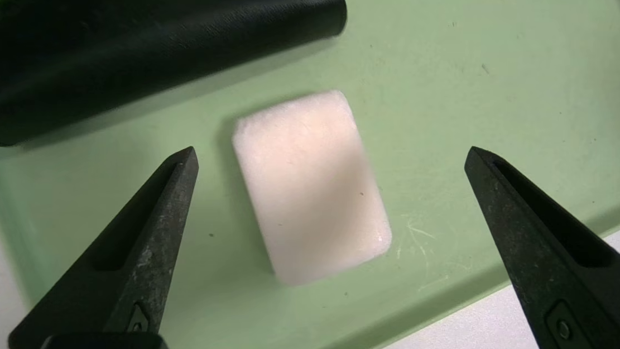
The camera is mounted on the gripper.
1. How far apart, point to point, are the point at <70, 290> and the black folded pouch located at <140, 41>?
approx 4.9 in
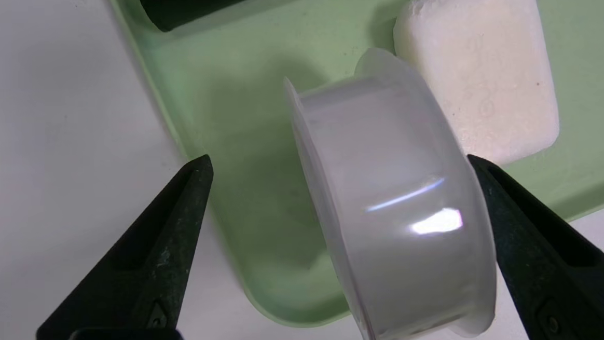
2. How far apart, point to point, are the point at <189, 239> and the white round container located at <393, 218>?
approx 2.3 in
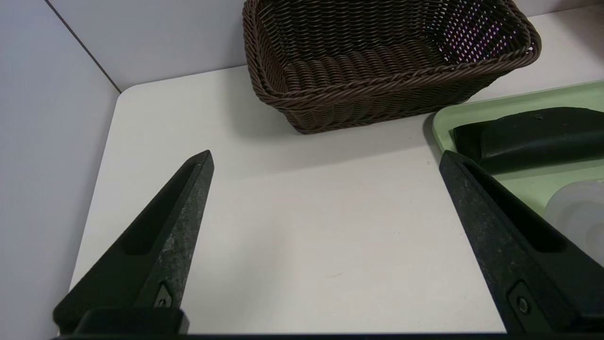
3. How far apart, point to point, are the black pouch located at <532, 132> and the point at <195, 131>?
approx 15.8 in
